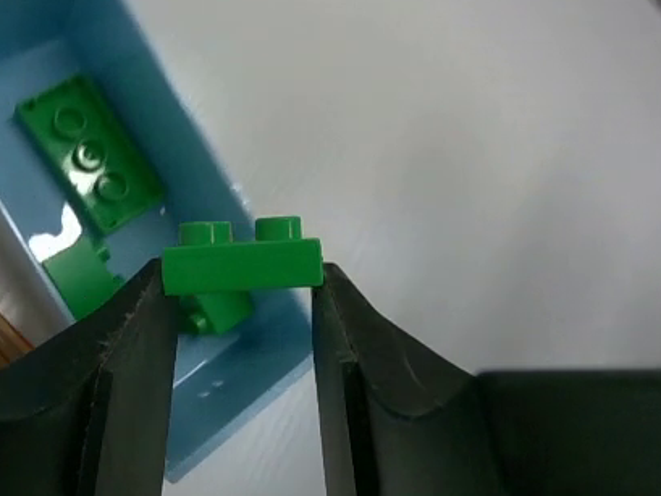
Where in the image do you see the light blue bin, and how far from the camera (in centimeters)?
(126, 34), 22.3 centimeters

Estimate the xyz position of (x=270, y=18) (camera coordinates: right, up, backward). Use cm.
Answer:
(-3.2, 12.3, -33.0)

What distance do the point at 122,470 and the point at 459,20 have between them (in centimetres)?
37.7

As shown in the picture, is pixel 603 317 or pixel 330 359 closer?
pixel 330 359

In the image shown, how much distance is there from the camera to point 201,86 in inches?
11.99

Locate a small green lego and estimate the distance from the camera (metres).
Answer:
[243, 262], 0.128 metres

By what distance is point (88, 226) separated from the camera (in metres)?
0.263

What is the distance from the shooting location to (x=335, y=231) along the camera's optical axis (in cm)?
33.4

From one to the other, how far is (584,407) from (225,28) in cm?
31.3

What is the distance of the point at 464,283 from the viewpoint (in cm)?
37.4

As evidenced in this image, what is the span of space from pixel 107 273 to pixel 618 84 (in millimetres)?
402

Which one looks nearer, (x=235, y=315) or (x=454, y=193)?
(x=235, y=315)

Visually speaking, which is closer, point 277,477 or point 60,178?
point 60,178

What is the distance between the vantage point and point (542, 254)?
1.347 ft

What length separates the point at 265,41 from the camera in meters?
0.327

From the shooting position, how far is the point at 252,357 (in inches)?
10.48

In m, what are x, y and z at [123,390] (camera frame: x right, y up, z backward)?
(-0.030, -0.020, -0.091)

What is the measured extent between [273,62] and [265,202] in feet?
0.252

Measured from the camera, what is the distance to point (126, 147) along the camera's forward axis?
265 millimetres
